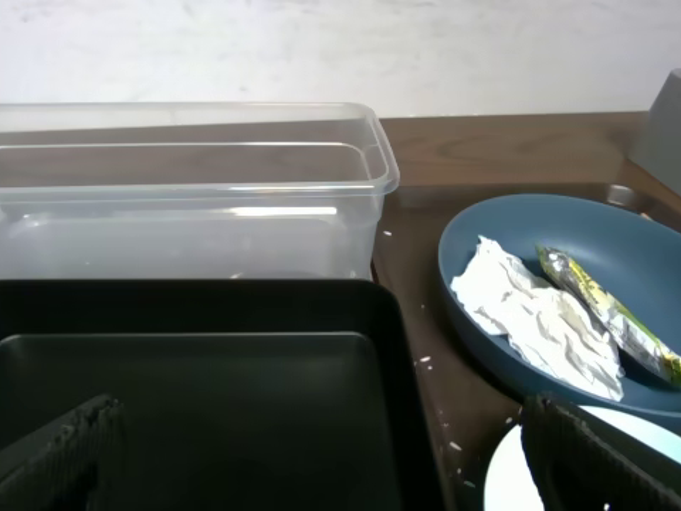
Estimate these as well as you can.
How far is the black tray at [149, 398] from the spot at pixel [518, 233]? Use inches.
11.6 inches
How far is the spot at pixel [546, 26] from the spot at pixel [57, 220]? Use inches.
23.5 inches
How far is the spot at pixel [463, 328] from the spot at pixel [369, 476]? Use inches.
4.1 inches
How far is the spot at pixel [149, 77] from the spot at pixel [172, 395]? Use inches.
16.0 inches
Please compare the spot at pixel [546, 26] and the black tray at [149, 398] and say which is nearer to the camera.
the black tray at [149, 398]
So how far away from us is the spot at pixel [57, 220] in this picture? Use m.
0.260 meters
